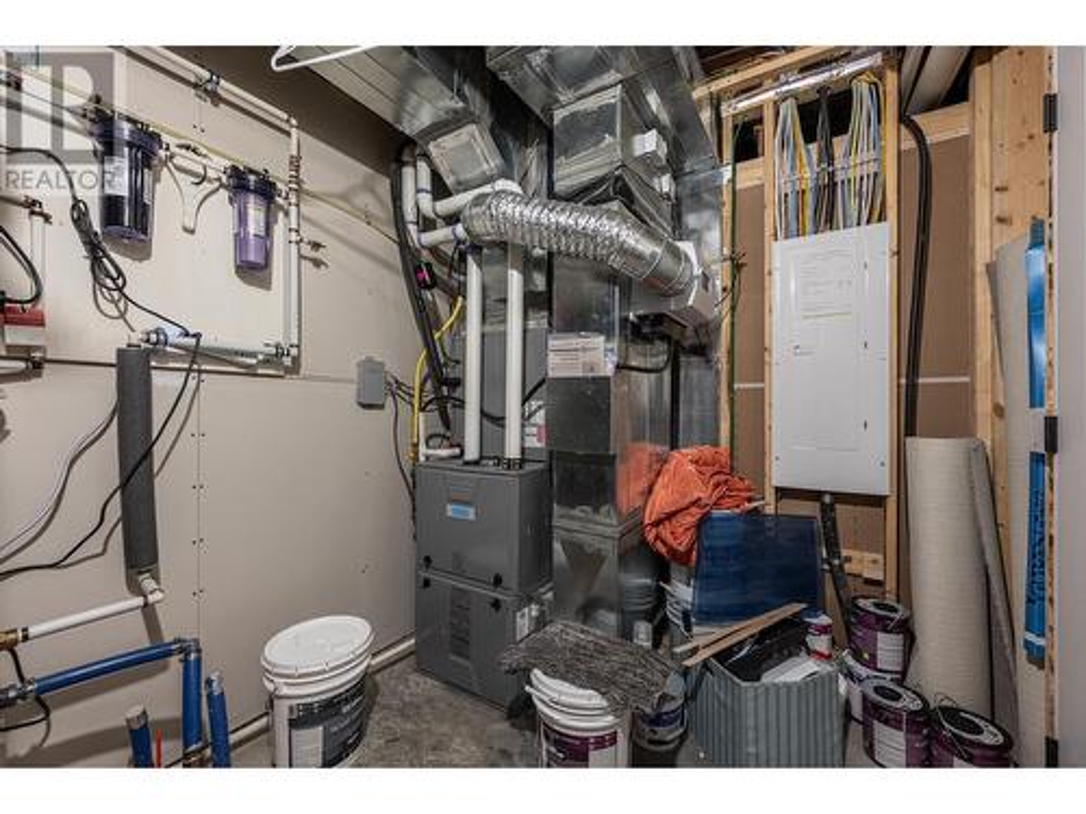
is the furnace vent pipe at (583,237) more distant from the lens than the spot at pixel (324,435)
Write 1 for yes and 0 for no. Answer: 0
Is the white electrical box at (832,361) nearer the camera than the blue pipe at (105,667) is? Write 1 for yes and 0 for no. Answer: 0
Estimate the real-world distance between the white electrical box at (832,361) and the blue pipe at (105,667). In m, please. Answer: 2.29 metres
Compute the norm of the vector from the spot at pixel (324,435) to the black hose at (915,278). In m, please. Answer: 2.08 metres
